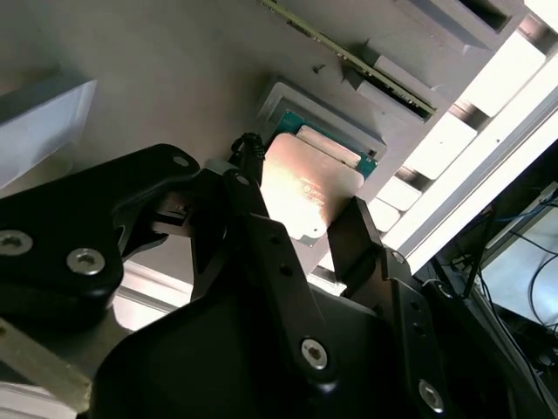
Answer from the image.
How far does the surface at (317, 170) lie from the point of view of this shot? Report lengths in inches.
Around 5.7 in.
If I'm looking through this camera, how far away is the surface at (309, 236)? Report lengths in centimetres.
16.3 cm from the camera.
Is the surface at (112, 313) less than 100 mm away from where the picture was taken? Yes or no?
yes
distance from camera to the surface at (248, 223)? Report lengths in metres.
Approximately 0.092 m.
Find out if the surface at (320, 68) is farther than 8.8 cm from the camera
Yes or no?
yes
